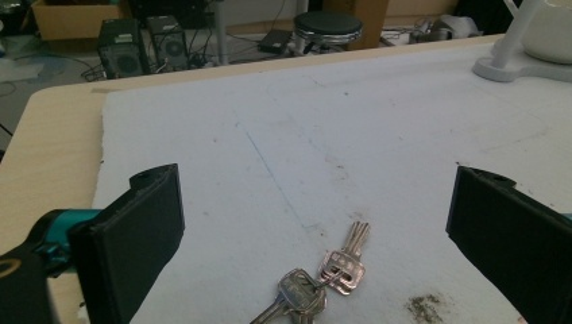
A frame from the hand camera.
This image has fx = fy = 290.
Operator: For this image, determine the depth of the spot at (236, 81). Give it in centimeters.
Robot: About 37.9 cm
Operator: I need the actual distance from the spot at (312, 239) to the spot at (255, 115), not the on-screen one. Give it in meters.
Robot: About 0.165 m
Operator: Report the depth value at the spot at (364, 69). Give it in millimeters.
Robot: About 433 mm
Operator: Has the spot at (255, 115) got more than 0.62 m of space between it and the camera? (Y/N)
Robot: N
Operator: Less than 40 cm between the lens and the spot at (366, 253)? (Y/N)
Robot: Y
